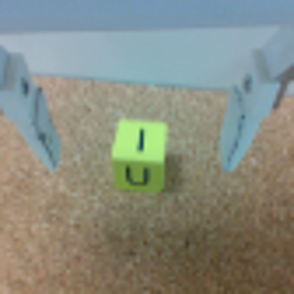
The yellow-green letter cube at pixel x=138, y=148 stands 1.4 inches high.
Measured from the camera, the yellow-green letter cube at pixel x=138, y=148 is 9.5 inches away.
